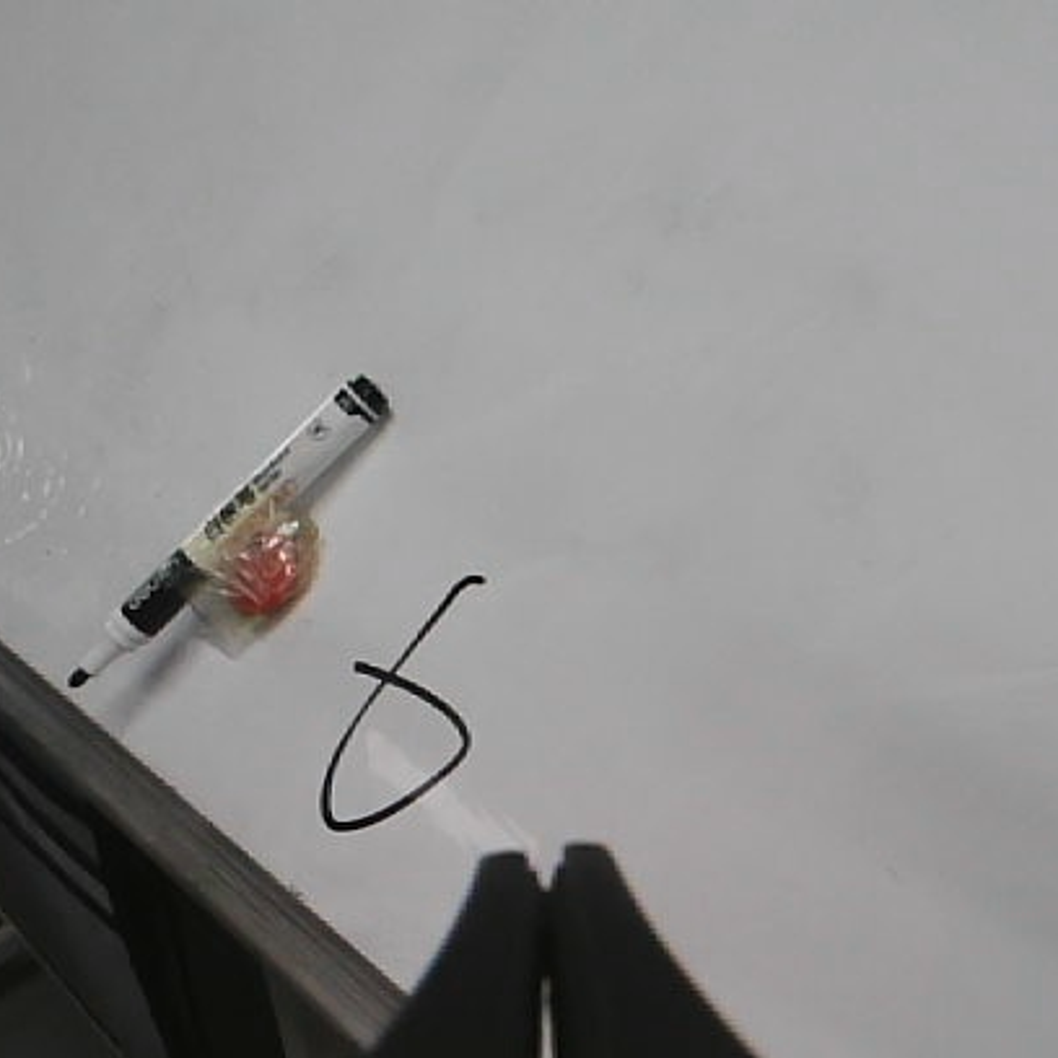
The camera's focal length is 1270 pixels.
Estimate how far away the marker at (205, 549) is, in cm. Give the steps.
Physical size ≈ 14.2 cm
Edge pixels: (69, 678), (377, 389)
Apparent size = √((377 - 69)² + (678 - 389)²) = 422 px
Depth = focal length × physical size / apparent size = 1270 × 14.2 / 422 = 42.7 cm
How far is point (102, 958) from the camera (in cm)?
71.7
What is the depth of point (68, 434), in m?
0.50
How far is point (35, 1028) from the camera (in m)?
1.34
